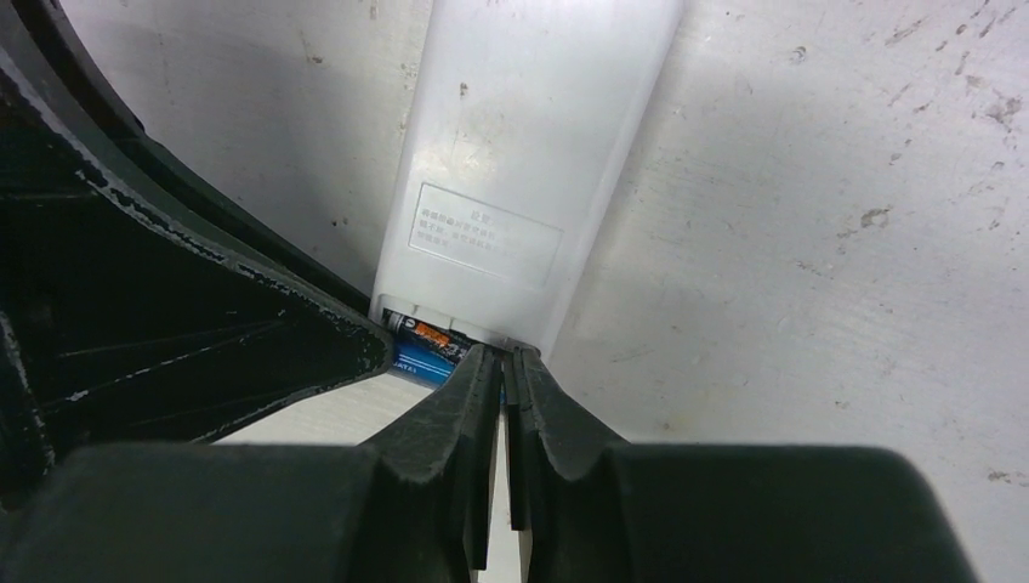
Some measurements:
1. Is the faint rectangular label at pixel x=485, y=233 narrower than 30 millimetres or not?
Yes.
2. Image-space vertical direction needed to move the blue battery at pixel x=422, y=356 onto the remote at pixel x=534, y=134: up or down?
Up.
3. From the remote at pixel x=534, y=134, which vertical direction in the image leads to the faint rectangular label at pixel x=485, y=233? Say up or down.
Down.
